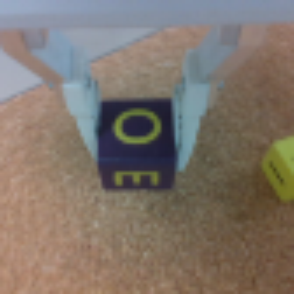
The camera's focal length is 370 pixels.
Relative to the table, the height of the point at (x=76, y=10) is 7.9 in.
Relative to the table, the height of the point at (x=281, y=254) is 0.0 in.
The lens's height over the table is 10.2 in.
